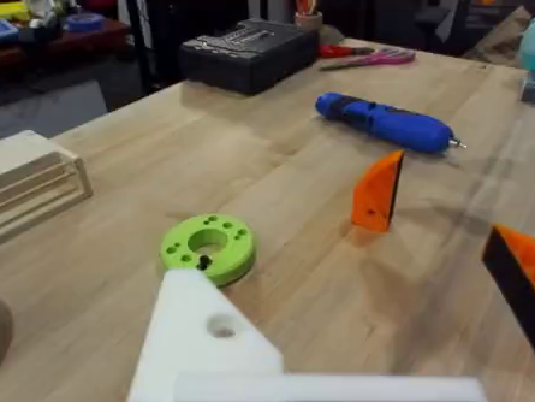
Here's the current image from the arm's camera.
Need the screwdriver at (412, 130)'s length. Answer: Probably 8.3 in.
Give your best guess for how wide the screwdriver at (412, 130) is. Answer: About 1.7 in, judging by the image.
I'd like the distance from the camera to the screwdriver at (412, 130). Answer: Roughly 22.1 in.
